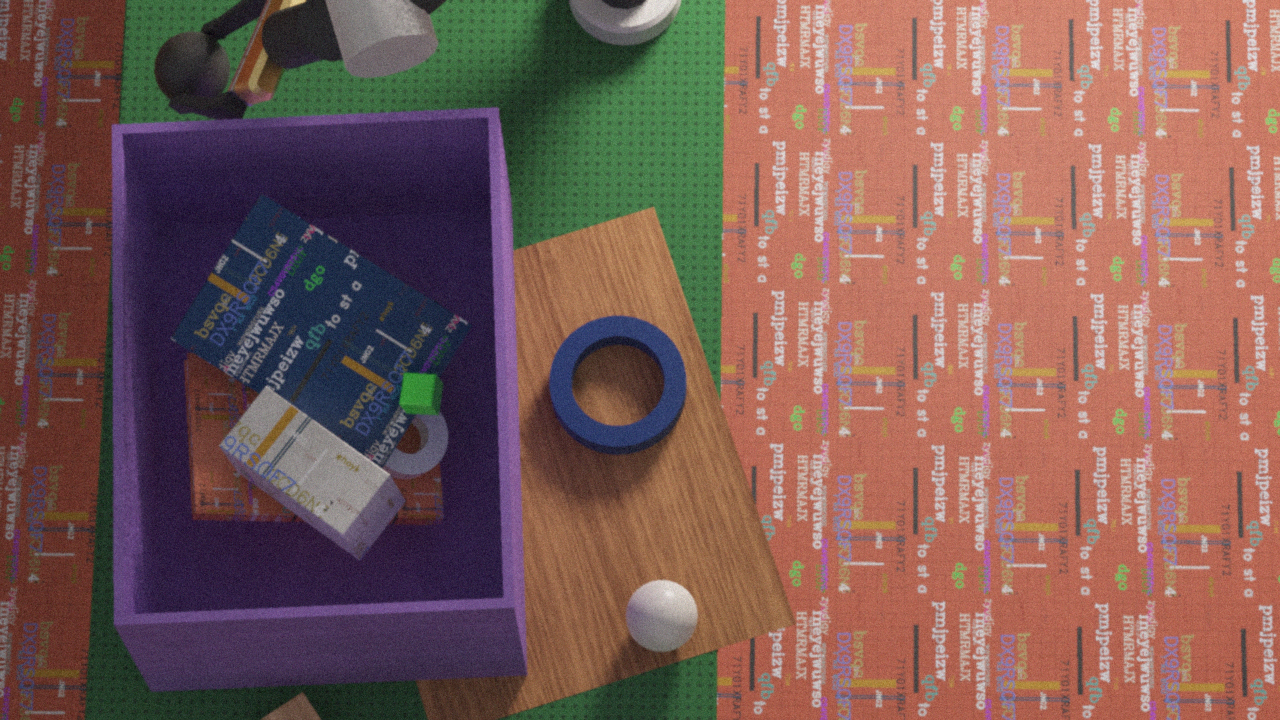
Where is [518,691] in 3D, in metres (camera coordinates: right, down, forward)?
(-0.097, 0.264, 3.438)

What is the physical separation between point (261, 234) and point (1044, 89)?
3.949 ft

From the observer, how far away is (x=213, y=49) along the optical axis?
347.8 cm

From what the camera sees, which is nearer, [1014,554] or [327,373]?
[327,373]

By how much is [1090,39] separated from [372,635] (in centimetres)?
133.2

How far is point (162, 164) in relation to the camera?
3.421 meters

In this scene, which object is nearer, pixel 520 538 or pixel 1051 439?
pixel 520 538

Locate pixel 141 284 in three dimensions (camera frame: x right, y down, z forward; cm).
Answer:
(-39.6, -6.0, 343.3)

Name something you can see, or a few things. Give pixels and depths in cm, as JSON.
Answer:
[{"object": "block", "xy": [421, 393], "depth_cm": 334.2}, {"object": "book", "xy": [318, 328], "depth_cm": 336.0}]

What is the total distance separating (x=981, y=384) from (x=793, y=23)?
0.421m

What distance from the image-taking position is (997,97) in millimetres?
4311

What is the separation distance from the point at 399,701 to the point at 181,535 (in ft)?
0.736

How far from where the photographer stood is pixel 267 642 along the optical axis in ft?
10.840

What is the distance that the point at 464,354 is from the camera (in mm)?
3520

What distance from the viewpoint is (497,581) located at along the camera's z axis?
346.2cm

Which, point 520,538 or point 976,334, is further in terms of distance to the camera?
point 976,334

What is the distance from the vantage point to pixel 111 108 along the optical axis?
432.6 cm

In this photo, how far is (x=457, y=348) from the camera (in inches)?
132.93
